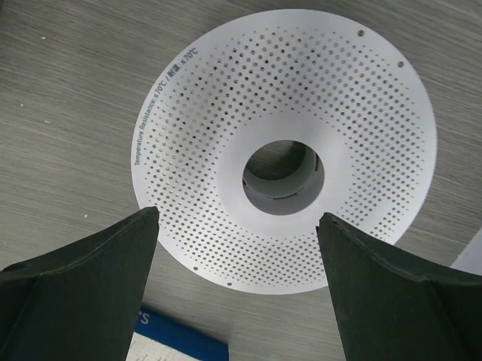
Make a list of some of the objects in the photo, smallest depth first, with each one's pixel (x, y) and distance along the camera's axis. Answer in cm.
white perforated filament spool: [330, 84]; 17.3 cm
blue and white box: [156, 337]; 30.6 cm

